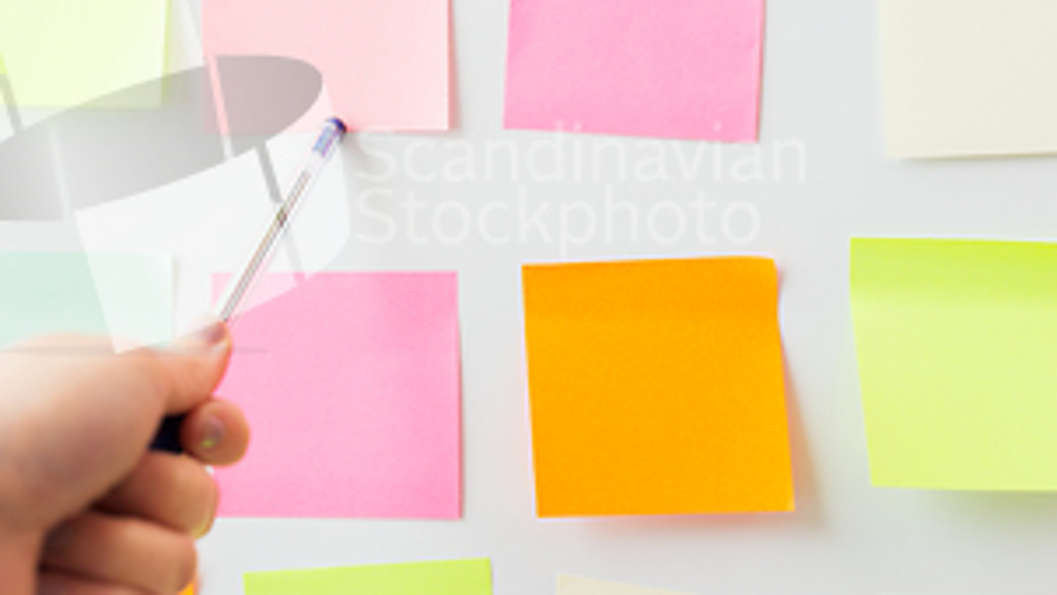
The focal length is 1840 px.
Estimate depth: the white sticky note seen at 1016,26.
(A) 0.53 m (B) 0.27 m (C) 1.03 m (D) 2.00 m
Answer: (A) 0.53 m
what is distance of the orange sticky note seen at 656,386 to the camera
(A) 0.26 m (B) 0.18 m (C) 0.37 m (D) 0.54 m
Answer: (D) 0.54 m
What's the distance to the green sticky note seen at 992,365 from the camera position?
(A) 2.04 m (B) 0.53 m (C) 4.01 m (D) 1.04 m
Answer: (B) 0.53 m
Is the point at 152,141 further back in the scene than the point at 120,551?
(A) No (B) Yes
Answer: (B) Yes
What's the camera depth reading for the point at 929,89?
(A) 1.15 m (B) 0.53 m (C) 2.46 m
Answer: (B) 0.53 m
